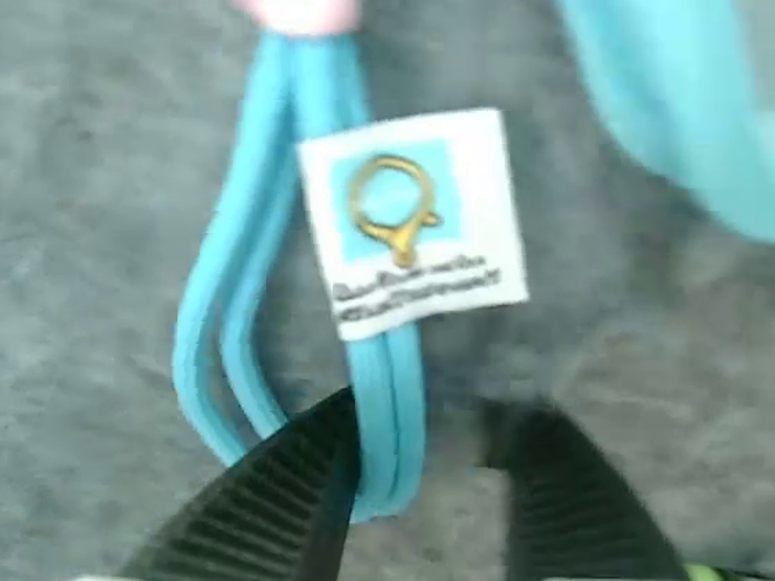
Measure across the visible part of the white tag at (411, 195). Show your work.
Actual size ≈ 3.1 cm
Opposite edges: (394, 121), (438, 313)
Apparent size = √((438 - 394)² + (313 - 121)²) = 197 px
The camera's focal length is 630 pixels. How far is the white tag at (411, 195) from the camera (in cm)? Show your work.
Depth = focal length · actual size / apparent size = 630 · 3.1 / 197 = 9.9 cm
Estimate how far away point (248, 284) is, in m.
0.11
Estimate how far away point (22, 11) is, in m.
0.09
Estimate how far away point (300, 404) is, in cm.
12.9
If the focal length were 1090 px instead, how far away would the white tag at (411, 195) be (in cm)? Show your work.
Depth = focal length · actual size / apparent size = 1090 · 3.1 / 197 = 17.2 cm
